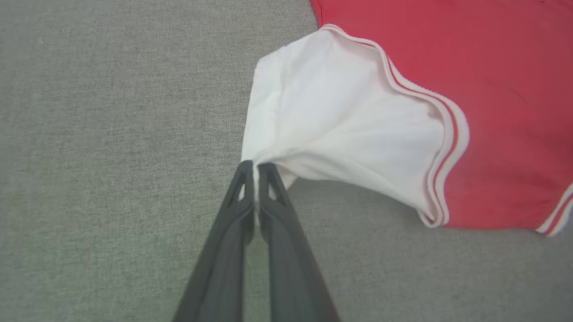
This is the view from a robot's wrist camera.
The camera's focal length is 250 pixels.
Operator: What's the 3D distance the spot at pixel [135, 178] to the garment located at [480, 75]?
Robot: 0.273 m.
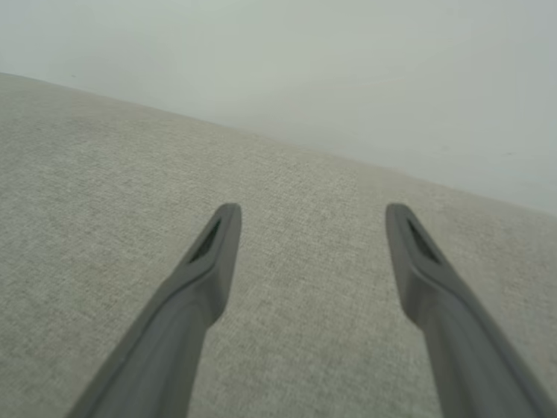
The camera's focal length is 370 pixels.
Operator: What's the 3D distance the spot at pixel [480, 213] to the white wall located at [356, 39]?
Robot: 0.293 m.
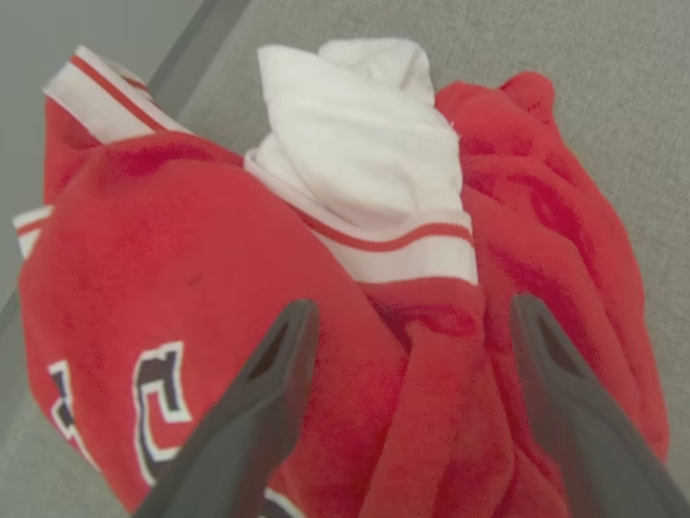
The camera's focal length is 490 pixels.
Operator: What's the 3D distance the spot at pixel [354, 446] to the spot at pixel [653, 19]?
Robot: 0.236 m.
